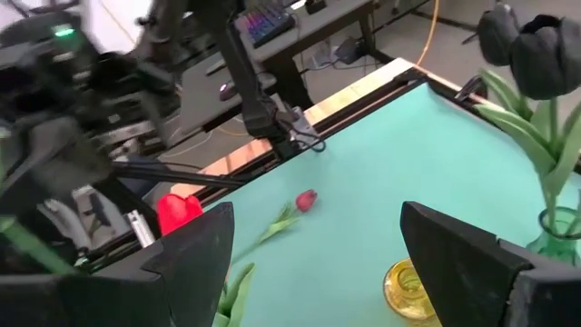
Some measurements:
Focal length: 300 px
[request] Need depth of the spot at <174, 153> from the camera. A rough figure will do.
[reply] 114 inches
[request] Distance of the spot at <129, 32> from the lens? A rough figure will do.
[reply] 106 inches
[request] Assess if the spot at <523, 216> is at a larger distance from the camera than the spot at <566, 145>.
[reply] yes
[request] Estimate how far from the lens the spot at <450, 307> is. A rough figure will do.
[reply] 3 inches
[request] What's the straight distance from the spot at <450, 307> over to the spot at <174, 153>? A rough figure will do.
[reply] 122 inches
[request] Determine the additional camera distance of the spot at <474, 34> over the spot at <201, 90>. A rough figure will do.
[reply] 44 inches
[request] What is the direct line distance between the spot at <523, 216> and the spot at <129, 32>? A rough figure will do.
[reply] 127 inches
